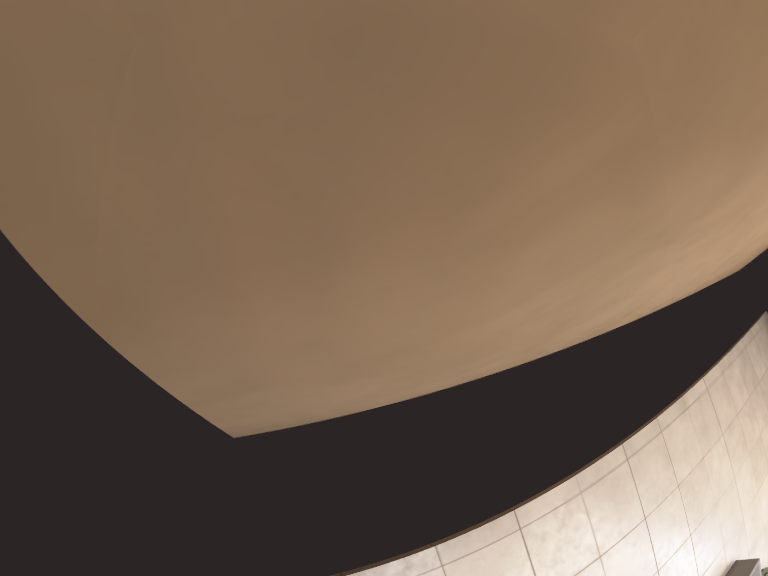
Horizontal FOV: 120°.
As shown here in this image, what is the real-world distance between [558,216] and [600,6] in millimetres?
233

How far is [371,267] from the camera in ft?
1.081

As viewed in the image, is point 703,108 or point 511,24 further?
point 703,108

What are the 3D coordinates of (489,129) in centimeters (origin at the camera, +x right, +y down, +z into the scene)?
(6.8, -10.2, 21.5)

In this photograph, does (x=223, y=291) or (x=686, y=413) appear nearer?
(x=223, y=291)

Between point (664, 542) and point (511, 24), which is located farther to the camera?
point (664, 542)

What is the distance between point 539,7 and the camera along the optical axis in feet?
0.452

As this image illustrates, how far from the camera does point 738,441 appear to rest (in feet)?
4.412

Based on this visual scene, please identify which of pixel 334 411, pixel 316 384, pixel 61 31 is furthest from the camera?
pixel 334 411

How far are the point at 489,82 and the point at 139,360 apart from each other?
43.2 centimetres

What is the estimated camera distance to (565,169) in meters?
0.275

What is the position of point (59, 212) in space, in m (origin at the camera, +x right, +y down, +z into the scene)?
(-0.192, -0.045, 0.154)

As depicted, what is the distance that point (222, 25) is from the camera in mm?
113

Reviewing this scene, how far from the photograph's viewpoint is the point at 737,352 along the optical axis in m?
1.708

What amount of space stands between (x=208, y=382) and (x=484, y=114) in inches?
19.10

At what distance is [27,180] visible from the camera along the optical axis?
0.126 metres

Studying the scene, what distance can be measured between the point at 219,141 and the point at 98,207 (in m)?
0.088

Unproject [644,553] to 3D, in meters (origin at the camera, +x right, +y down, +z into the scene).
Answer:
(1.095, 1.116, 0.974)

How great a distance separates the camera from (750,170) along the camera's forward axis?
0.393 m

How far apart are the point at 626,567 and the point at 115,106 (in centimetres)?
182.7

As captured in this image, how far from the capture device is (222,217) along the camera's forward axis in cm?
21.5

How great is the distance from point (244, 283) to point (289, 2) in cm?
22.1

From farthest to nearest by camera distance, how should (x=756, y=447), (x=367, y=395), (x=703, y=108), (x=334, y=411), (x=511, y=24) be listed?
(x=756, y=447), (x=334, y=411), (x=367, y=395), (x=703, y=108), (x=511, y=24)
